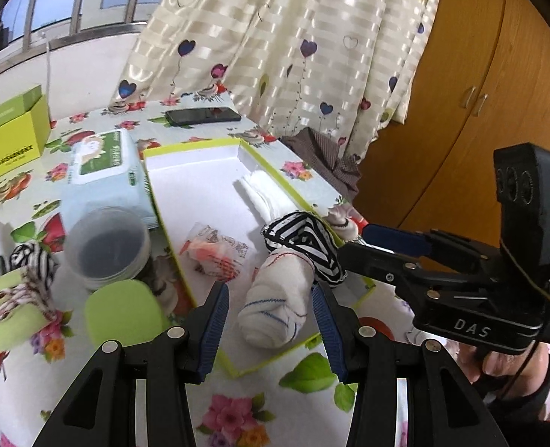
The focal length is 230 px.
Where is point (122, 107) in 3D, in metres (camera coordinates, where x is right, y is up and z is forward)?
(-0.373, 0.289, 0.424)

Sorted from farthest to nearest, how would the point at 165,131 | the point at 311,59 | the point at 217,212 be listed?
1. the point at 311,59
2. the point at 165,131
3. the point at 217,212

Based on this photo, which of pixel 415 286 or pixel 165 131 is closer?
pixel 415 286

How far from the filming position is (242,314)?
155 mm

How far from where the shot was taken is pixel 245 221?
262mm

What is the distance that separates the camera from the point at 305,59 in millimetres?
608

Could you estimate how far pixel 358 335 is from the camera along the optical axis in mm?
74

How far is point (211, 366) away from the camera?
7.6cm

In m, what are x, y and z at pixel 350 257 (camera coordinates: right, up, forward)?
(0.048, -0.021, 0.141)

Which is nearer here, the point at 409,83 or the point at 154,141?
the point at 154,141

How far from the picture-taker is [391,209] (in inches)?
36.91

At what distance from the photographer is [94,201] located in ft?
0.52

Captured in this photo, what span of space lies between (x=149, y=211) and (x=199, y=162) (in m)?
0.15

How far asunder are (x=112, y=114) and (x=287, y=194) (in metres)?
0.47

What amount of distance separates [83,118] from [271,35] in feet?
1.74

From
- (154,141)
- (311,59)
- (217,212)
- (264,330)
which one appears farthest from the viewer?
(311,59)

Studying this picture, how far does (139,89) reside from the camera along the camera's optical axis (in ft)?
1.36

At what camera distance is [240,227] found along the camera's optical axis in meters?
0.25

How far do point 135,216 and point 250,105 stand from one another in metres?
0.60

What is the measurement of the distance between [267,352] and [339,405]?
8.0 cm

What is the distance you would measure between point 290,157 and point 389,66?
0.62 m

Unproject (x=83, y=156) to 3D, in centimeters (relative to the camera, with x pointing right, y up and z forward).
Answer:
(-20.4, 7.4, 17.5)

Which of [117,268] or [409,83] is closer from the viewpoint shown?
[117,268]
